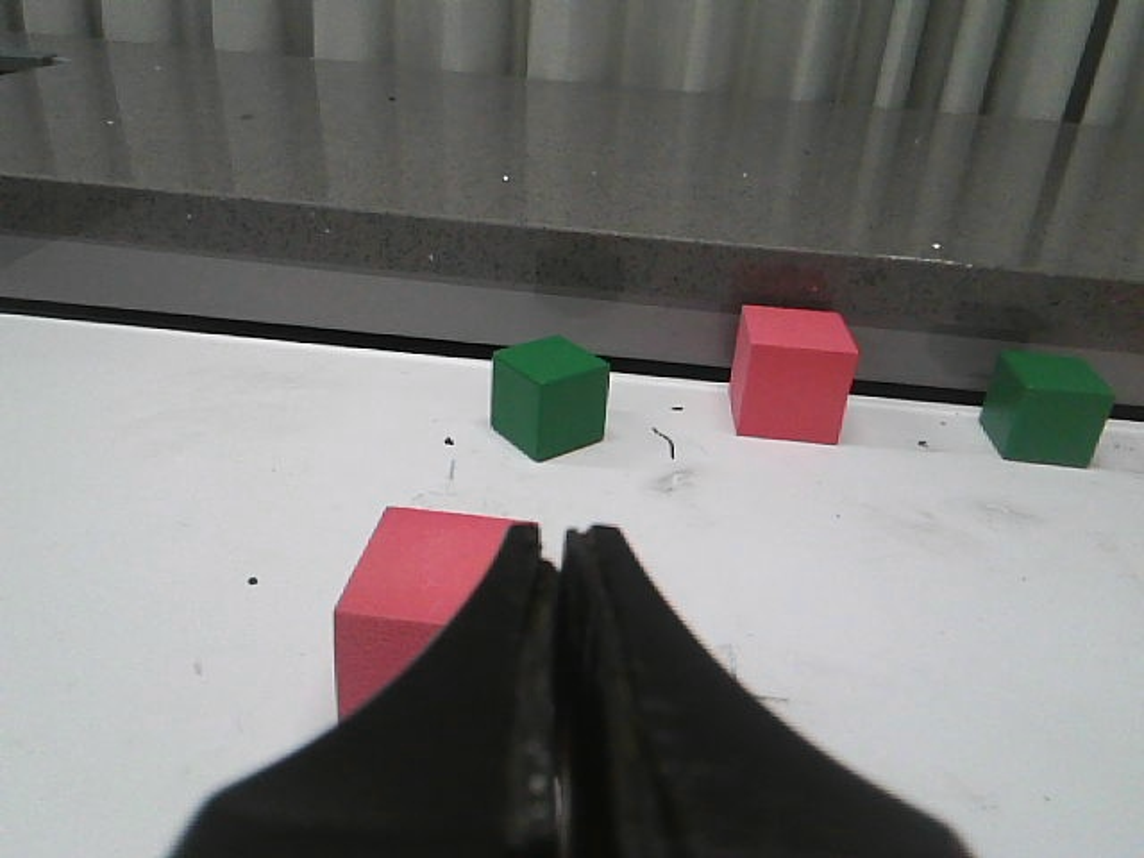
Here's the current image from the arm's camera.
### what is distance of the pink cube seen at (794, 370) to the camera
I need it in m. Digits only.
0.498

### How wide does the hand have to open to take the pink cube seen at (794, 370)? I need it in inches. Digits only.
2.7

